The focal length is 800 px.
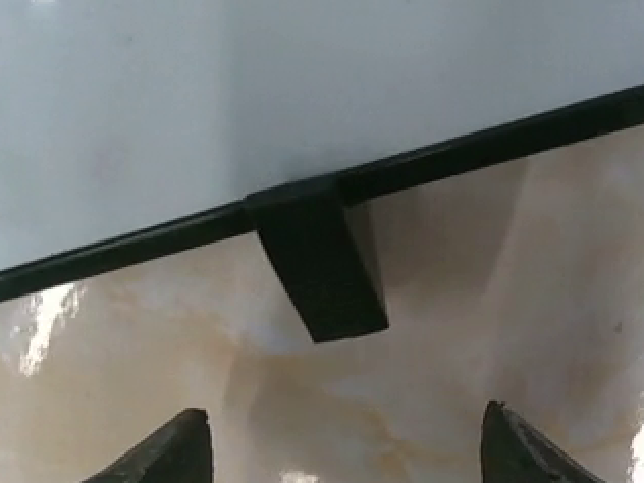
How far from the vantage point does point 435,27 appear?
142 mm

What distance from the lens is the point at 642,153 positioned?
5.37 inches

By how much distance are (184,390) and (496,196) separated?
73 millimetres

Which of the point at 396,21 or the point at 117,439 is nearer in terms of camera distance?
the point at 396,21

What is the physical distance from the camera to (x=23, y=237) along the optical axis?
16.7 centimetres

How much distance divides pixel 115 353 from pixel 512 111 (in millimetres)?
92

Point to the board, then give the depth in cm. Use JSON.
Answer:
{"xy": [227, 3], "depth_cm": 15.1}

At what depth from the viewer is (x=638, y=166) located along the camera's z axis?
13.7 cm

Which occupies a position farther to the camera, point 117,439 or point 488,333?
point 117,439

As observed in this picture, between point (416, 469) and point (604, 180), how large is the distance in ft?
0.214

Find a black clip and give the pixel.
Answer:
(320, 259)

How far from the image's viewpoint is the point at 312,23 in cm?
14.7

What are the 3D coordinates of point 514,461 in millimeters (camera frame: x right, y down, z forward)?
(29, 34, 118)

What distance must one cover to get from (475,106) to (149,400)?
8.7 cm

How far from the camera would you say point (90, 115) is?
16.0cm

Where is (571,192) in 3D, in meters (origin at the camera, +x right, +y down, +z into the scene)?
(0.044, -0.009, 0.140)

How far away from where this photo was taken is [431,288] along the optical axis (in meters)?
0.148

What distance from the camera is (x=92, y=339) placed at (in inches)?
6.54
